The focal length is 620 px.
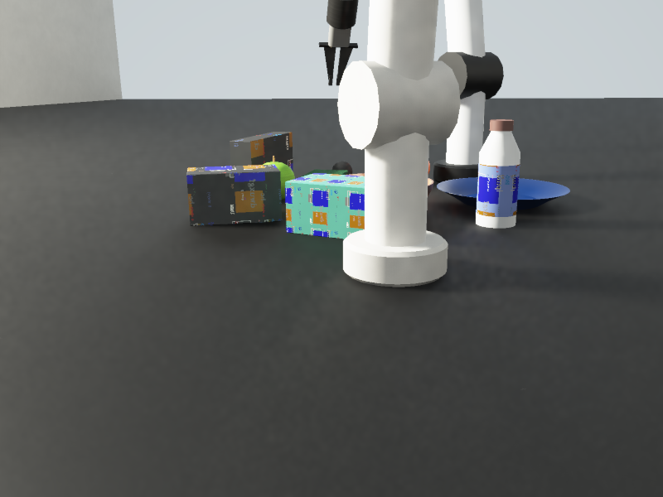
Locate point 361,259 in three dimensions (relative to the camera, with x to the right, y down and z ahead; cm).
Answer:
(2.9, 1.1, 59.9)

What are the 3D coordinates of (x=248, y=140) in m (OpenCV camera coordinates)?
(-0.138, -0.179, 1.020)

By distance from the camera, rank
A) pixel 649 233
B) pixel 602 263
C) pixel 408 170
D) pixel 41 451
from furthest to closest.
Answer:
pixel 649 233, pixel 602 263, pixel 408 170, pixel 41 451

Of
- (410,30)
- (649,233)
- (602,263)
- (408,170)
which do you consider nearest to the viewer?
(410,30)

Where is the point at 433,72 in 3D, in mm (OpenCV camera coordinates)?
(94, -164, 574)

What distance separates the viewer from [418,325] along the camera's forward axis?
50.3 centimetres

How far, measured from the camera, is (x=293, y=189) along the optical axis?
2.575 ft

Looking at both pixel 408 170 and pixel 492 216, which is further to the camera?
pixel 492 216

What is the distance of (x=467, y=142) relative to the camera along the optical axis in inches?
44.70

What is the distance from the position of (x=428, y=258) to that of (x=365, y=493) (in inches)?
12.58

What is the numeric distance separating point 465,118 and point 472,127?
0.023 metres

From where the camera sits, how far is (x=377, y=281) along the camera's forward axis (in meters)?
0.594

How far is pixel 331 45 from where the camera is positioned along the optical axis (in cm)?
139.0

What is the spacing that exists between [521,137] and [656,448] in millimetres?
1770

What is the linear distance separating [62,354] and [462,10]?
91.1 cm

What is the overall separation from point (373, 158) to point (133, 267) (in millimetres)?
285

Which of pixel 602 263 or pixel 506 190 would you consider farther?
pixel 506 190

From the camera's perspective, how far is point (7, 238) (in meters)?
0.790

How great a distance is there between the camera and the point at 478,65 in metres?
1.090

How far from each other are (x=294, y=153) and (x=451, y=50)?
1.999 feet

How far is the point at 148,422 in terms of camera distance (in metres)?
0.366

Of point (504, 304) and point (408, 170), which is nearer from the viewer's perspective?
point (504, 304)

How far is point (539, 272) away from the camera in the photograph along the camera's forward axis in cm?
63.5
